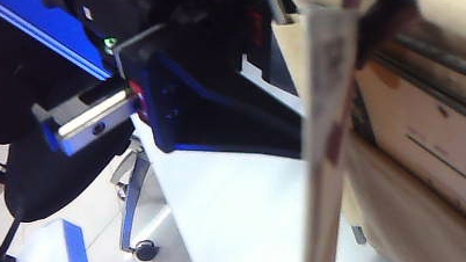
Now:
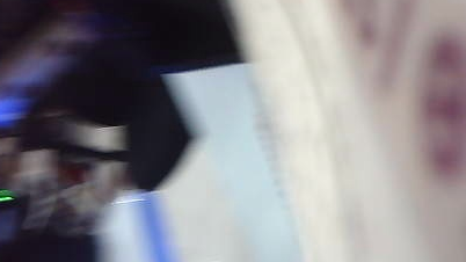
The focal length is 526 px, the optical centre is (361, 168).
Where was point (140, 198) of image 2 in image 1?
[64, 229]
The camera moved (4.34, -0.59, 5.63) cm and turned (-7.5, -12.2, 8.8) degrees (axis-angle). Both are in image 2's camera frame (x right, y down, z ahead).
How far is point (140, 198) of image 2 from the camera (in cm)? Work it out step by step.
Match in image 1: (64, 229)
Lens distortion: small
With the camera's turn undone = (64, 229) rotated by (7.5, 12.2, -8.8) degrees = (206, 190)
Shift in x = 206 - 140 = 66 px
Pixels from centre = 206 - 361 = -155 px
Depth = (focal length * move right - pixels from centre * move ahead) / shift = (526 * 4.34 - (-155) * 5.63) / 66 = (2282.84 - (-872.65)) / 66 = 3155.49 / 66 = 47.8 cm
